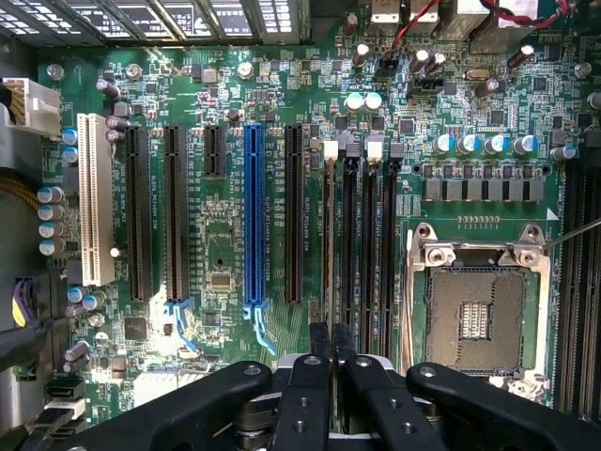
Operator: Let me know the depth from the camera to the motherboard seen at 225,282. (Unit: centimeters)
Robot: Close to 19.5 centimeters.
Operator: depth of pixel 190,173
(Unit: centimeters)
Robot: 19.2 centimeters from the camera.
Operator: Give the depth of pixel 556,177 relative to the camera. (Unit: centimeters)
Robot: I'd say 18.8 centimeters.
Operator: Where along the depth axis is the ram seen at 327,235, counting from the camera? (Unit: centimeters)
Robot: Roughly 19.0 centimeters.
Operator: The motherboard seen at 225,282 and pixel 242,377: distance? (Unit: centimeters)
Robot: ~9.8 centimeters
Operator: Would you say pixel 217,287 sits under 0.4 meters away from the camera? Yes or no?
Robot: Yes
